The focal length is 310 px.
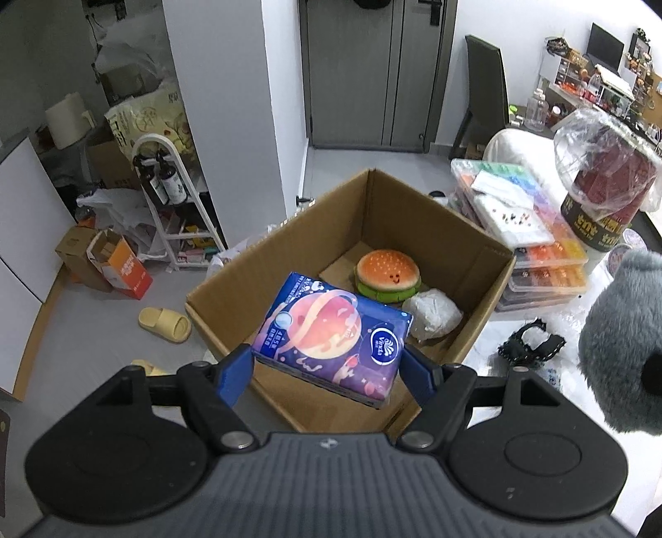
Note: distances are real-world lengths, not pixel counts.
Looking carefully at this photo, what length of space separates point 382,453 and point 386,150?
6.286 ft

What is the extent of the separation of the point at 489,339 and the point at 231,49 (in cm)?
77.9

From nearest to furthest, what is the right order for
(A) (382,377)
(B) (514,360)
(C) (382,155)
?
(A) (382,377)
(B) (514,360)
(C) (382,155)

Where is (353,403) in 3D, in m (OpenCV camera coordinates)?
(0.021, 0.103, 0.235)

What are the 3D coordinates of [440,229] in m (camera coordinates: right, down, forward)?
(0.098, -0.041, 0.253)

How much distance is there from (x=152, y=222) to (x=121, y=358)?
54.3cm

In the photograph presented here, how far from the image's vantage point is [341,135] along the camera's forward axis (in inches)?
67.58

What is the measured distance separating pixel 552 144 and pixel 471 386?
4.984 ft

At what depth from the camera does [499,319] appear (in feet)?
0.940

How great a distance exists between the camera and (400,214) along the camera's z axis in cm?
27.6

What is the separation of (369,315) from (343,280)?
15.0 centimetres

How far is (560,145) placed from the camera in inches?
9.99

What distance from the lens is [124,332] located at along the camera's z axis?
1.023 m

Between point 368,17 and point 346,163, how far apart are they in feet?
2.807

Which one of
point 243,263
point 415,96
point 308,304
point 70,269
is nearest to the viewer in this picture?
point 308,304

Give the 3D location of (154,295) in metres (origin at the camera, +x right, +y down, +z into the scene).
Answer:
(-0.710, 0.078, 1.123)

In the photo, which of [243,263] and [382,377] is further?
[243,263]

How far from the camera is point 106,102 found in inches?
48.04

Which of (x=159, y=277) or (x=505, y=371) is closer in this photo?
(x=505, y=371)

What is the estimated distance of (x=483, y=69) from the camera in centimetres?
107.3

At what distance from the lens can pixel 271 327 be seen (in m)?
0.146

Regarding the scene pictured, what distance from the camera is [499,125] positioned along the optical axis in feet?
3.817

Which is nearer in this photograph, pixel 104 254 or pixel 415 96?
pixel 104 254
